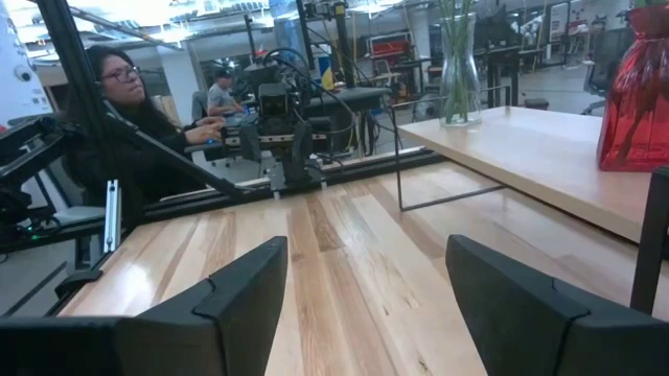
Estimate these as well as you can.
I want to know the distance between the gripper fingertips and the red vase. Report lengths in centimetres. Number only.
24.6

